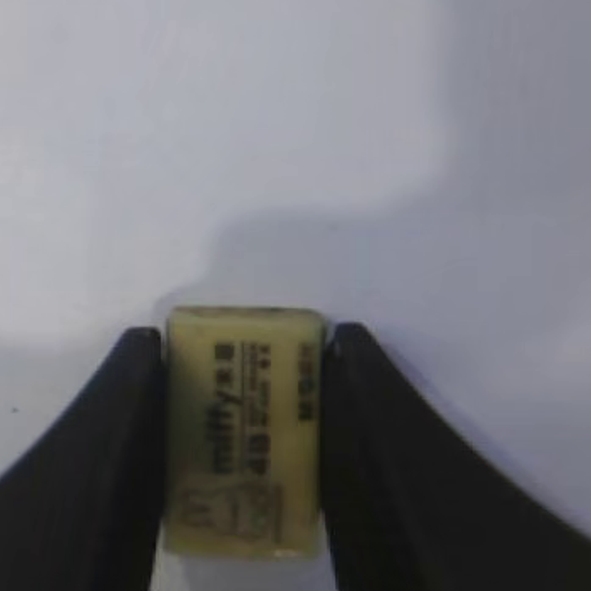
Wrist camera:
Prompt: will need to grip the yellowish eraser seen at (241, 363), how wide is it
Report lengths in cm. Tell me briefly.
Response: Width-wise, the yellowish eraser seen at (241, 363) comes in at 2 cm.

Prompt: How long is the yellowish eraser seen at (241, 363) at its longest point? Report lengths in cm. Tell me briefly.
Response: The estimate for the length of the yellowish eraser seen at (241, 363) is 3 cm.

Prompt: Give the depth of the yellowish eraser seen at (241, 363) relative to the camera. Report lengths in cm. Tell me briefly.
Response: The yellowish eraser seen at (241, 363) appears at a camera distance of 11 cm.

